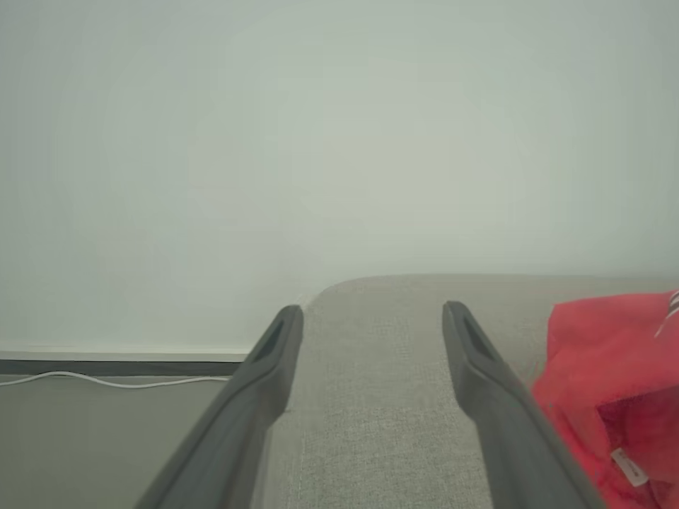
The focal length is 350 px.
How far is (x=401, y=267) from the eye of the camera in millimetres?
608

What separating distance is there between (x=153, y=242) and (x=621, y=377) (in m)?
0.616

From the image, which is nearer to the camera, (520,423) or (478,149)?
(520,423)

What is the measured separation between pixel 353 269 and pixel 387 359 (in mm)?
313

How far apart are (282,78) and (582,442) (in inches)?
18.91

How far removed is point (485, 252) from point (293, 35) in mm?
430

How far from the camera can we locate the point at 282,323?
0.097 m

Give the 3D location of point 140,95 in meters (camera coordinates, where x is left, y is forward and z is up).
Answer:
(0.252, 0.473, 0.201)

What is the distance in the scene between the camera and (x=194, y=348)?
0.706 meters

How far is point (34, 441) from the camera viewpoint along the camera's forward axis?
59.9cm

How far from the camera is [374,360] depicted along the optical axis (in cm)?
30.7

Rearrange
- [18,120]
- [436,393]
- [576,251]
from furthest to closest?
[576,251], [18,120], [436,393]

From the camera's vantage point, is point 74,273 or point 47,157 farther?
point 74,273

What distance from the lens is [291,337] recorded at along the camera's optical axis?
0.305 feet

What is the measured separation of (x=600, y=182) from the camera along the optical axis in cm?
51.9

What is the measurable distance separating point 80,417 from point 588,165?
97.4cm

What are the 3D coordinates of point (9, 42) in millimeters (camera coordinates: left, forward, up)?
(394, 440, 253)

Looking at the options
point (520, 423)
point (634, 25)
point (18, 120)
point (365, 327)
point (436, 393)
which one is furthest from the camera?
point (18, 120)

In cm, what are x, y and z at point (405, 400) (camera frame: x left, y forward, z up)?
(-5.2, 26.3, -11.6)

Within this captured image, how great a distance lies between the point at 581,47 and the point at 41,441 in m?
1.029

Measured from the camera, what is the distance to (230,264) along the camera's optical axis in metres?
0.606

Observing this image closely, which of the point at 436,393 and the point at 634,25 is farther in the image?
the point at 634,25

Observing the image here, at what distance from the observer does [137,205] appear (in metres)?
0.549
